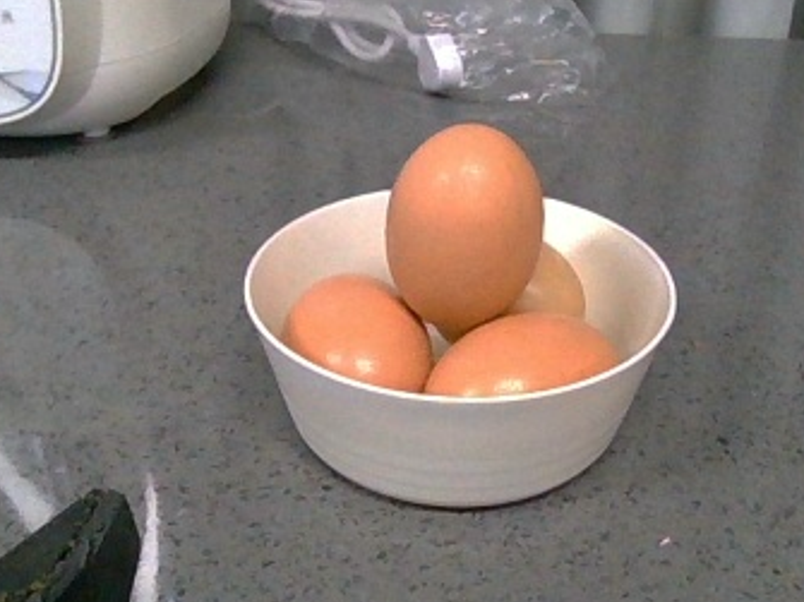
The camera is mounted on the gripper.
Distance, please: fingertips to the bowl at column 462, row 425. In meters, please. Answer: Roughly 0.126 m
